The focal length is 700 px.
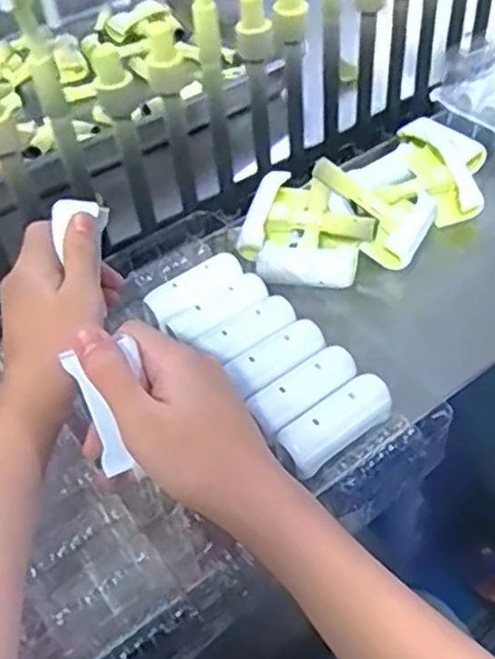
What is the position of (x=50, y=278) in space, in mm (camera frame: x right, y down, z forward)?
(-118, -30, 427)

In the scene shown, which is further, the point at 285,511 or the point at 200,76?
the point at 200,76

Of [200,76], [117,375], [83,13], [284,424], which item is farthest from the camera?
[83,13]

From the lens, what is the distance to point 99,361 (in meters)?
0.351

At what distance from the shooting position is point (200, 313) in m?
0.486

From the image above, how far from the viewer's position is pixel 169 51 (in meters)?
0.477

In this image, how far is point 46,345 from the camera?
40.2 cm

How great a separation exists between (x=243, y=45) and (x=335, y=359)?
23.8 cm

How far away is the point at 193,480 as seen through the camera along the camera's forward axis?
13.34 inches

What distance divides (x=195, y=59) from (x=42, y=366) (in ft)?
0.776

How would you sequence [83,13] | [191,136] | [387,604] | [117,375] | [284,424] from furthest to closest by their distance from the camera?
[83,13] > [191,136] > [284,424] > [117,375] > [387,604]

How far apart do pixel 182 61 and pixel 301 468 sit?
283mm

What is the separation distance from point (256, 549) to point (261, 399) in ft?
0.383

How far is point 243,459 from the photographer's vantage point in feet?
1.113

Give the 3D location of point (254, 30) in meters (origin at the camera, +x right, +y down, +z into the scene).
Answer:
(0.005, -0.212, 0.502)

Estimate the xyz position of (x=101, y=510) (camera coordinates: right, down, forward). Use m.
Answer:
(-0.081, 0.101, 0.393)

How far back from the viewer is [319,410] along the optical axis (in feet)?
1.377

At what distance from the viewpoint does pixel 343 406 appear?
41.7 cm

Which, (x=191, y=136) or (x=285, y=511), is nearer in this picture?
(x=285, y=511)

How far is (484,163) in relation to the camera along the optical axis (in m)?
0.646

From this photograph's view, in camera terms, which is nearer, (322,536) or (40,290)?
(322,536)

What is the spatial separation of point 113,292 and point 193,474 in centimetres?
20.1

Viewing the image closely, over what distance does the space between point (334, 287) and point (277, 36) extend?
0.190m
